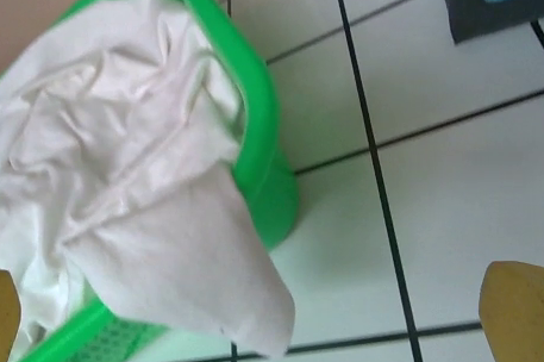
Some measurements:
Suppose the white cloth located at (89, 175) gets bumped rightward in the photo. Does that move it toward the centre? -> yes
Suppose the white cloth located at (89, 175) gets flicked horizontally so it leaves the picture as soon as possible. Does it go right or left? -> left
